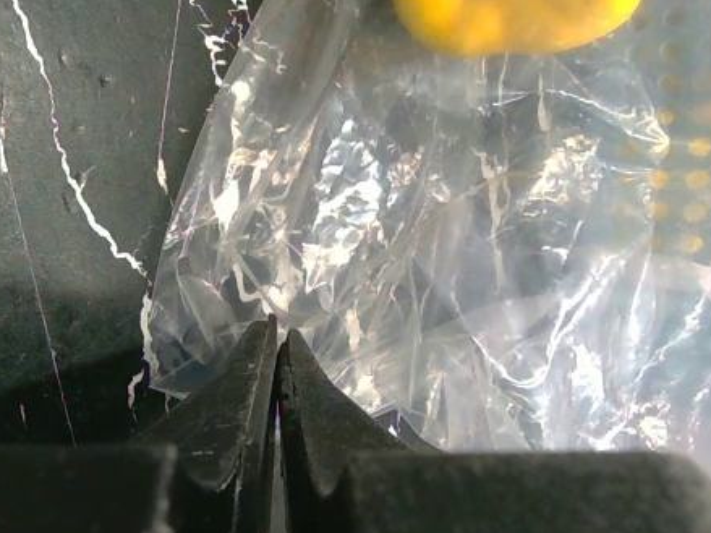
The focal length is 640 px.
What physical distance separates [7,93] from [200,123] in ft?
0.140

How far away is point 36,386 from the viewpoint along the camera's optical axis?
0.110m

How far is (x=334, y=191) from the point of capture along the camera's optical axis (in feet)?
0.561

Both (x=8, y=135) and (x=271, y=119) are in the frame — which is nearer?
(x=8, y=135)

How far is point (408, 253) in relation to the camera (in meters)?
0.196

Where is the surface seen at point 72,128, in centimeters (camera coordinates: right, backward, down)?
(-5.2, -11.1, -2.5)

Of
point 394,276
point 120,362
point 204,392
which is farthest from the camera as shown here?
point 394,276

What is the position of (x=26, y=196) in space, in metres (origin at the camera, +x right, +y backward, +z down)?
(-0.057, -0.105, -0.012)

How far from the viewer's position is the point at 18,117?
0.102m

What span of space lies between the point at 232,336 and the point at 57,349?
1.76 inches

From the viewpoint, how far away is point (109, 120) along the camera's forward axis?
116 mm

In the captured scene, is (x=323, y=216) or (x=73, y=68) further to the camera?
(x=323, y=216)

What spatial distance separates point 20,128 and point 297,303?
8.3 centimetres

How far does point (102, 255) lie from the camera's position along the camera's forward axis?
0.389 feet

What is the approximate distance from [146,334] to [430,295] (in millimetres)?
101

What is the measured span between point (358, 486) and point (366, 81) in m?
0.155

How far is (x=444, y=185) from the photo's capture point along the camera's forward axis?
201 mm

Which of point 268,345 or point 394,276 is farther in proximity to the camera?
point 394,276

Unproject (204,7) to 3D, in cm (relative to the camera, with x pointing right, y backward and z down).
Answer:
(-3.2, -13.2, -5.6)

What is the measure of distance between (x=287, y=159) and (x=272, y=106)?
0.54 inches

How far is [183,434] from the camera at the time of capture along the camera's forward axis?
0.264ft

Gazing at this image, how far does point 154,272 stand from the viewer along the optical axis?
0.423 ft

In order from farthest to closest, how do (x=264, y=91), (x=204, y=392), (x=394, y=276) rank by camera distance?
1. (x=394, y=276)
2. (x=264, y=91)
3. (x=204, y=392)
